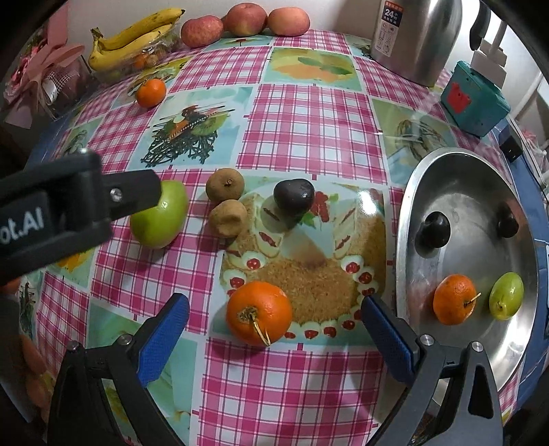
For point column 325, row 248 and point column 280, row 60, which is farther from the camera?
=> point column 280, row 60
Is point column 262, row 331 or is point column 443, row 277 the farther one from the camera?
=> point column 443, row 277
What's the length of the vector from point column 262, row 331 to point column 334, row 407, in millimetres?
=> 83
